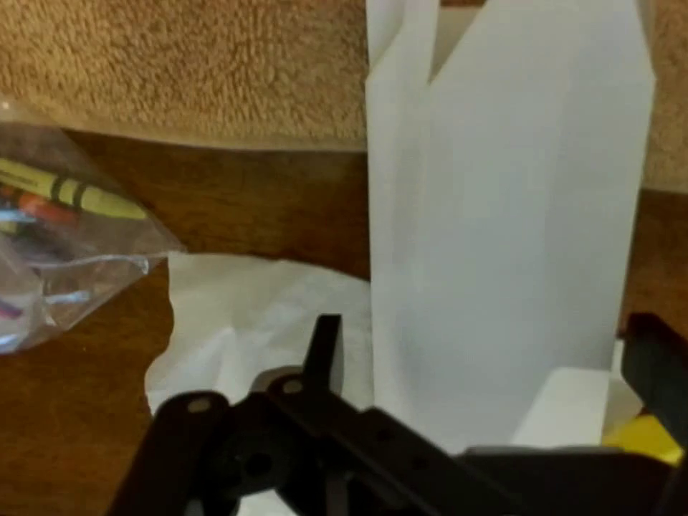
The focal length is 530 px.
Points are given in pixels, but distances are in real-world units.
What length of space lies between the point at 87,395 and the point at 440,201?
151 mm

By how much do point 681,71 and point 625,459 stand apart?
0.13m

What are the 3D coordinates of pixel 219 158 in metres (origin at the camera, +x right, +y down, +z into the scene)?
(-0.041, -0.033, 0.178)

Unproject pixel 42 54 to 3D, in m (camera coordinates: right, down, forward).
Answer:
(-0.088, -0.060, 0.163)

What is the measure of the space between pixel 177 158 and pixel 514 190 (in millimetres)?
109

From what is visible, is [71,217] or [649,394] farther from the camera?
[71,217]

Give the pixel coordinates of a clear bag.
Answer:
(98, 286)

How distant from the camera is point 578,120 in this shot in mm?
135

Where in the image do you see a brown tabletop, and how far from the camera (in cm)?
(270, 204), 18.1 cm

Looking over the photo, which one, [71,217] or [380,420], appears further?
[71,217]

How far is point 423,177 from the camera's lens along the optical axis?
15.0cm

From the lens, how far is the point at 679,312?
18.9 cm

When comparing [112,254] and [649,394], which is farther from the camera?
[112,254]

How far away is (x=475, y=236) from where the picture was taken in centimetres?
15.2

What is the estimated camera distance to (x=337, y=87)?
162mm

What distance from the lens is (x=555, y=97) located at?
13.4cm

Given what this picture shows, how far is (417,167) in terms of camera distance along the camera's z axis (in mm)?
150

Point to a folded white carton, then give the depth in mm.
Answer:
(505,215), 147 mm

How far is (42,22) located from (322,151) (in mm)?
86

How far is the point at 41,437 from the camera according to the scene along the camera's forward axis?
21.2 cm

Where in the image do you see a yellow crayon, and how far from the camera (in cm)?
(25,175), 17.8 cm
